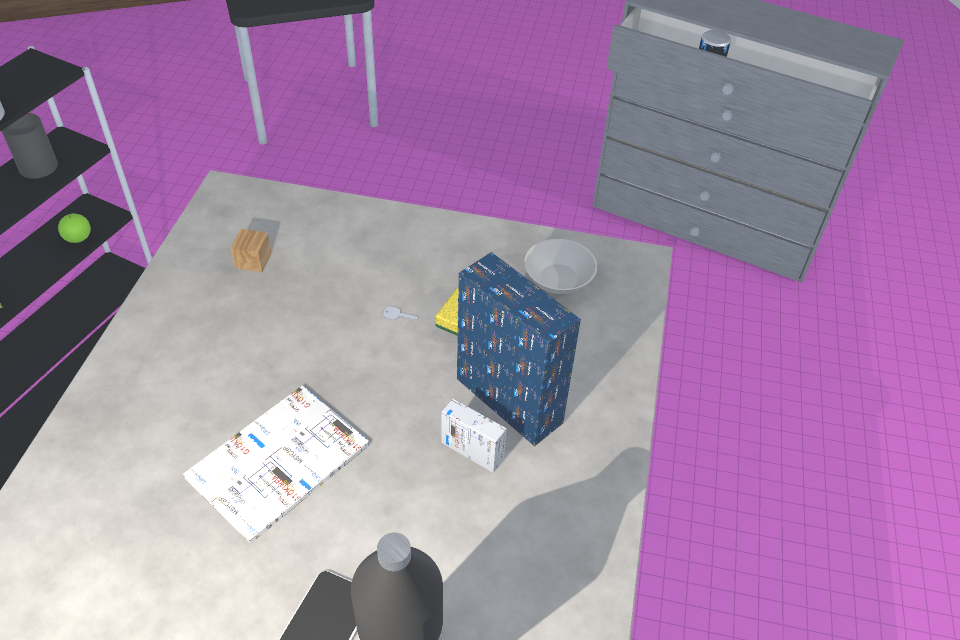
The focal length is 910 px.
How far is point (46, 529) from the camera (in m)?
1.157
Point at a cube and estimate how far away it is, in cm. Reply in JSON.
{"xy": [251, 250], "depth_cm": 143.8}
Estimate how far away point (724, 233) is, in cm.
269.7
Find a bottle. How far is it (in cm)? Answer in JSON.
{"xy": [398, 593], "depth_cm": 83.0}
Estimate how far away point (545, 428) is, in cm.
125.2
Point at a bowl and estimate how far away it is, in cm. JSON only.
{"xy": [560, 265], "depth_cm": 149.6}
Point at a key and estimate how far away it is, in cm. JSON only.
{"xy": [396, 314], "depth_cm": 141.5}
